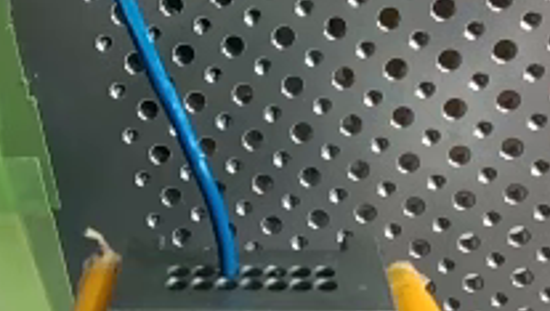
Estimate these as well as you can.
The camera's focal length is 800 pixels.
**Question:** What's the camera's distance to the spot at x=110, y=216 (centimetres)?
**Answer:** 34.1 centimetres

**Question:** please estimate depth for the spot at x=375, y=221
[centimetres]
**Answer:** 33.4 centimetres

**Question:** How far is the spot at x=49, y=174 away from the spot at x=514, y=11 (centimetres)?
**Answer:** 19.5 centimetres

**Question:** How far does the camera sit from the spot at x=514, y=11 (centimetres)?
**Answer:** 29.5 centimetres

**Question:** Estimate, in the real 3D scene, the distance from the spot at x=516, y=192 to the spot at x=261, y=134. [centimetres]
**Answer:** 10.6 centimetres

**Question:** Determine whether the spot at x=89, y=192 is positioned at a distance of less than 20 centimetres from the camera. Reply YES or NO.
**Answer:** NO

